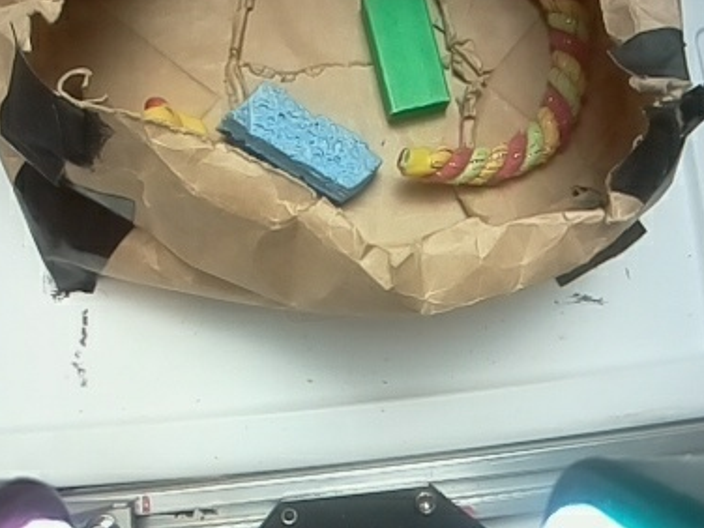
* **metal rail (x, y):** (x=231, y=513)
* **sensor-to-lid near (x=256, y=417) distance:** no lid in view
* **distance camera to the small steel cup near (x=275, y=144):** not found
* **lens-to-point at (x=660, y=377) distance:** 29.6 cm
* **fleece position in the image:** no fleece in view
